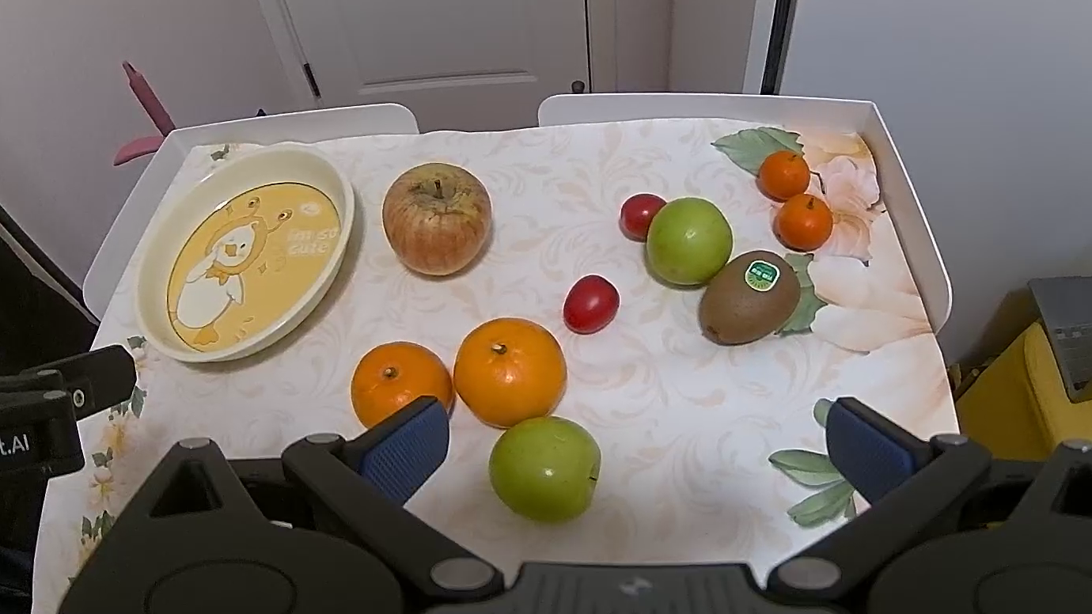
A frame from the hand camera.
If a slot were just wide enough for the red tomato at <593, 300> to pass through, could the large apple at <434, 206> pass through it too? no
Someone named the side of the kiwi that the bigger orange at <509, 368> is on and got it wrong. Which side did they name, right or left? right
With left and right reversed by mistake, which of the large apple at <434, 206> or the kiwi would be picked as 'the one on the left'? the kiwi
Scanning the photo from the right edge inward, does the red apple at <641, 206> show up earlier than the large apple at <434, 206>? yes
